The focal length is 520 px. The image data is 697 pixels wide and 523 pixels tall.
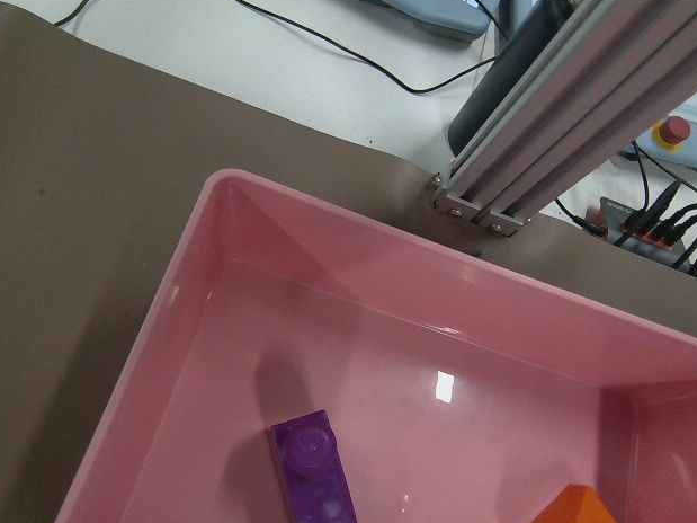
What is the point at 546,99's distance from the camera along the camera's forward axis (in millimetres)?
266

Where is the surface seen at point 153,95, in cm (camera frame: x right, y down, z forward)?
(-13.8, -11.7, 37.2)

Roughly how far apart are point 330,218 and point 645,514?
27.9 centimetres

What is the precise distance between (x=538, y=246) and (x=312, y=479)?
0.242m

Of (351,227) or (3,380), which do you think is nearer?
(351,227)

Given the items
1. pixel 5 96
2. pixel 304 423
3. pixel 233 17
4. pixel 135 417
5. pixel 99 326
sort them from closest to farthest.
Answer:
1. pixel 135 417
2. pixel 304 423
3. pixel 99 326
4. pixel 5 96
5. pixel 233 17

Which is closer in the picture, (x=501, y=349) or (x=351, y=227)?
(x=351, y=227)

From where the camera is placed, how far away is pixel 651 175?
1.941 ft

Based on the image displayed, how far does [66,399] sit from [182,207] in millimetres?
134

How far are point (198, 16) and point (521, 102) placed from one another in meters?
0.392

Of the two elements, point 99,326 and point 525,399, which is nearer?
point 99,326

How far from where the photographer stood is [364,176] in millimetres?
386

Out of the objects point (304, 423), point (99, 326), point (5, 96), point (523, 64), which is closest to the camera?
point (304, 423)

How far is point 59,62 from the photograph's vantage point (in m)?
0.364

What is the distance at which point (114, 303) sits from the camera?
1.042 feet

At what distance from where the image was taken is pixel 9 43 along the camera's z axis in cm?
36.0

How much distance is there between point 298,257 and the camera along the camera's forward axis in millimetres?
313

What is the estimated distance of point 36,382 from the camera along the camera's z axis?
0.294m

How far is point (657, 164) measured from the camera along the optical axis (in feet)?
1.812

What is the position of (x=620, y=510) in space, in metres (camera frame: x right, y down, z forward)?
(0.180, 0.164, 0.343)

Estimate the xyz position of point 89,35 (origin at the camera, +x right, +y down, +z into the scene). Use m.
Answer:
(-0.246, -0.214, 0.498)

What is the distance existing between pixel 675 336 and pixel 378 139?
335 millimetres

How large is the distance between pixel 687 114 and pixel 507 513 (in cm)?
51.4
